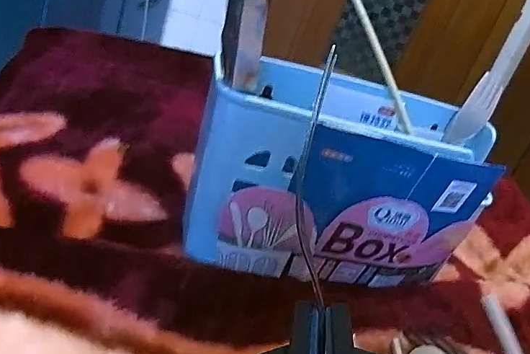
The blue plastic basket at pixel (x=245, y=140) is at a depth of 210mm.
